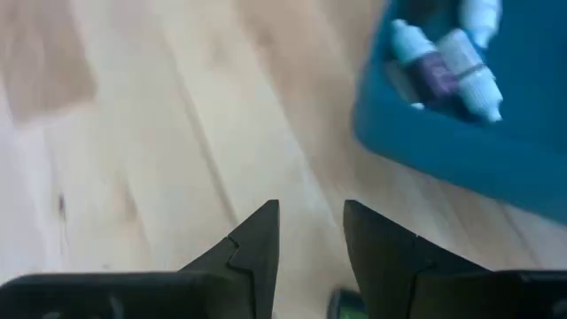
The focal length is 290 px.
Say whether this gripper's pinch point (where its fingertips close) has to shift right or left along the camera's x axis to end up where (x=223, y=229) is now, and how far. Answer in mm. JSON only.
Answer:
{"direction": "left", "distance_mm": 40}

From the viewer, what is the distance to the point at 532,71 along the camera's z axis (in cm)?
15.3

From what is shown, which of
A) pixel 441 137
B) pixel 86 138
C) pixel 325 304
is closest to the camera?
pixel 441 137

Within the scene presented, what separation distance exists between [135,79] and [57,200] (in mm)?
75

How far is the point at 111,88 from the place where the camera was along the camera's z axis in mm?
158

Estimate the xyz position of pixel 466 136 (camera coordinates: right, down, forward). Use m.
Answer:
(0.053, -0.007, 0.083)

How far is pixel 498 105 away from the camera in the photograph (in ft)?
0.49

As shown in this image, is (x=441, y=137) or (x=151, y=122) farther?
(x=151, y=122)

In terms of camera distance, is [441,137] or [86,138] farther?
[86,138]

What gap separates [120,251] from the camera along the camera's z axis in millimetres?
138

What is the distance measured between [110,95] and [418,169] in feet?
0.55

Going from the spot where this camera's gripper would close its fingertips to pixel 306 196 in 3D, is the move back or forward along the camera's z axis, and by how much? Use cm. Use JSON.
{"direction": "forward", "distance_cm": 3.4}

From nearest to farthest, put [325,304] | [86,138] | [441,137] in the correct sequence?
[441,137]
[325,304]
[86,138]

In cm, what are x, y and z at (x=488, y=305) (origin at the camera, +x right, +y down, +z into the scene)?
(2.9, 2.0, 4.0)

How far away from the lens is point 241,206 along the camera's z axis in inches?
5.60

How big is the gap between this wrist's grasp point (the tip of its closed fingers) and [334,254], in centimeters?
4.0

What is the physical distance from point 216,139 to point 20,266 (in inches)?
4.38

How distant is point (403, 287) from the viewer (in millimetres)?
63

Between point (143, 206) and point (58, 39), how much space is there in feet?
0.37

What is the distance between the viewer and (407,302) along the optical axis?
62mm

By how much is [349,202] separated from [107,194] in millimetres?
120

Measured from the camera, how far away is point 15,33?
0.547ft

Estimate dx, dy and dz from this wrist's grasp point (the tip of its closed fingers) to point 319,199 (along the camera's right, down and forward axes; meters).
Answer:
(0.007, 0.000, 0.033)

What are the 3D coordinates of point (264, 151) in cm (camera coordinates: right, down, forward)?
(-1.0, -0.5, 14.8)

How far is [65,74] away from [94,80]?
0.02 m

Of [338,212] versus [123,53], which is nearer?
[338,212]

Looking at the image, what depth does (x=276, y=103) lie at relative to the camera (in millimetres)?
154
